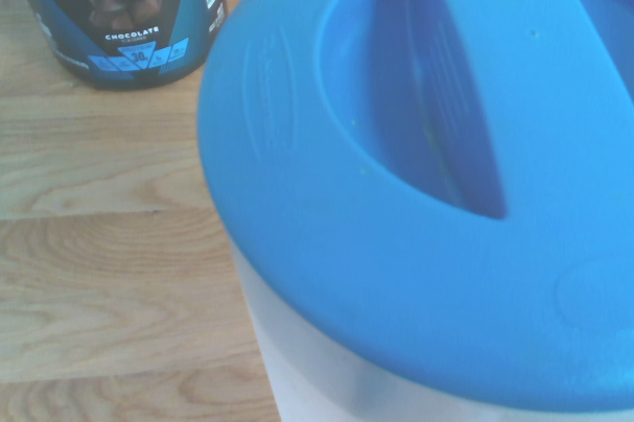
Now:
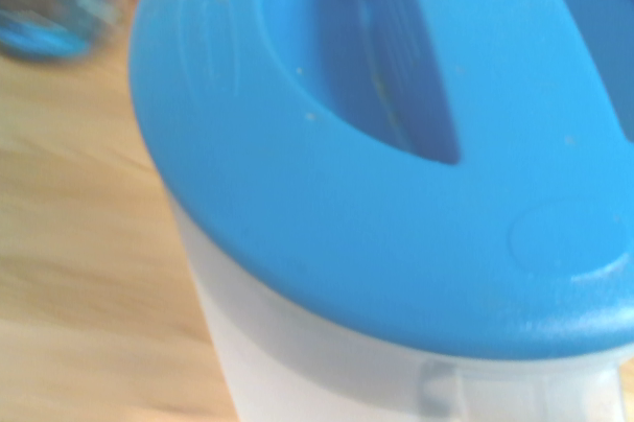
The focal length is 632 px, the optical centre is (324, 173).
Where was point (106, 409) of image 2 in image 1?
out of view
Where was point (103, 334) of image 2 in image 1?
out of view
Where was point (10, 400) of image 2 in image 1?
out of view
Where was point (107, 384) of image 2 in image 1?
out of view
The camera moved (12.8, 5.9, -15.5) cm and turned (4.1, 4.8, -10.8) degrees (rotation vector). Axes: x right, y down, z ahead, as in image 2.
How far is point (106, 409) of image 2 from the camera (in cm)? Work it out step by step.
Match in image 1: out of view, so can't triangulate
Depth ≈ 41.2 cm
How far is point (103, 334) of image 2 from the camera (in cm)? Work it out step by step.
Match in image 1: out of view, so can't triangulate
Depth ≈ 44.2 cm
